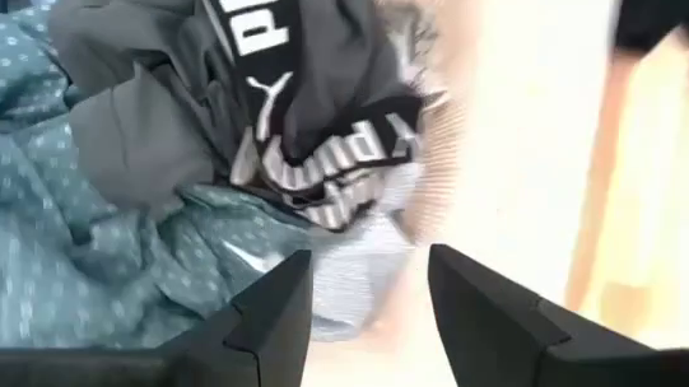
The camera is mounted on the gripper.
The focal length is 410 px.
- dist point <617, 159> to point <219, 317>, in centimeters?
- around 42.1cm
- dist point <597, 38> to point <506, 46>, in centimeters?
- around 8.8cm
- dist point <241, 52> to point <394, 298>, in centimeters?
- around 25.9cm
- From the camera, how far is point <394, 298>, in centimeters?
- around 36.6cm
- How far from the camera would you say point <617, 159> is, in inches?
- around 15.1in
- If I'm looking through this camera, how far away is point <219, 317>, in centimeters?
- around 6.7cm
